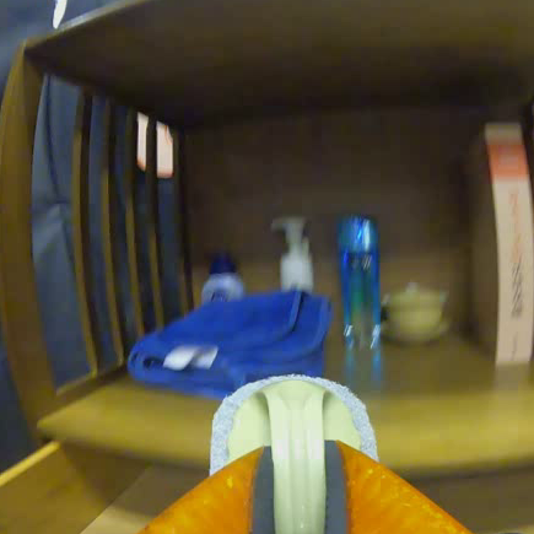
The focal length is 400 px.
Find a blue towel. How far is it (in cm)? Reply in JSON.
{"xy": [263, 329], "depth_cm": 37.5}
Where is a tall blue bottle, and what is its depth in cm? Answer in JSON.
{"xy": [356, 231], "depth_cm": 49.8}
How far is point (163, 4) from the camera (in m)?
0.243
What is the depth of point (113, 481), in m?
0.316
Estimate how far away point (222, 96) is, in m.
0.473
